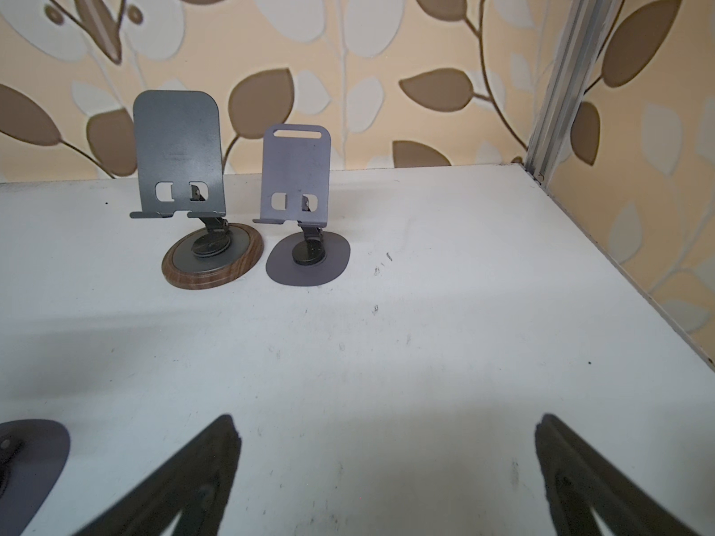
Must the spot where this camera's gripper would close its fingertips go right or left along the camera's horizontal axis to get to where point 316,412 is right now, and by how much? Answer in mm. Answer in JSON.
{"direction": "left", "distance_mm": 34}

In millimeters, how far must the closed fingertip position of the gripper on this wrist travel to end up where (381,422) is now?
105

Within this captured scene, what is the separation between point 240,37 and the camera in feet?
1.275

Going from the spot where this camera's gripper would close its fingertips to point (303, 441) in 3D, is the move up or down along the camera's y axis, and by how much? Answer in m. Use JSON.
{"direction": "down", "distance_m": 0.049}

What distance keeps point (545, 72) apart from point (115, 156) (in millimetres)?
638

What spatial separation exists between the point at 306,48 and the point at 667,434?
49.6 centimetres

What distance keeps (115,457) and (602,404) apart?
0.996 ft

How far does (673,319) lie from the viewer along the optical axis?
28.8cm

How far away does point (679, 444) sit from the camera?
0.165 meters

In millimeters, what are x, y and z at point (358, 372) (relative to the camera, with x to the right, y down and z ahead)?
(2, 70, 217)

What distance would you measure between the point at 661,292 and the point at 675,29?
0.249m

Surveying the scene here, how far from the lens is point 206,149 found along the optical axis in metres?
0.264

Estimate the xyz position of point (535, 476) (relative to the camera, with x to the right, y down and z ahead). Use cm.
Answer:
(10.0, 10.9, 16.2)

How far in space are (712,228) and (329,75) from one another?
45.1 centimetres

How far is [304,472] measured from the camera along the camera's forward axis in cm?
17.6

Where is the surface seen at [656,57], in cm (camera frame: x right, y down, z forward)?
(31.8, -20.9, 29.1)

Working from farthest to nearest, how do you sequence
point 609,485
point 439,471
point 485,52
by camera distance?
point 485,52
point 439,471
point 609,485

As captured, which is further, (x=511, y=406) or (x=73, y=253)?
(x=73, y=253)

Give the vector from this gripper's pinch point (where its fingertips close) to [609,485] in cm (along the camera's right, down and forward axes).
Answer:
(4.9, -0.3, -3.1)

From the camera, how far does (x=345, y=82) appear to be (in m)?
0.415

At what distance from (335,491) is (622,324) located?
24.5 centimetres

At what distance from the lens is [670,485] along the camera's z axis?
152 mm

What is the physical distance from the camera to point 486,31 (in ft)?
1.249

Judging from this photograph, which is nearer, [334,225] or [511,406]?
[511,406]

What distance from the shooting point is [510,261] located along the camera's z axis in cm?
29.0

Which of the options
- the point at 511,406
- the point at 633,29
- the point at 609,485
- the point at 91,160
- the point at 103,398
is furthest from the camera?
the point at 91,160
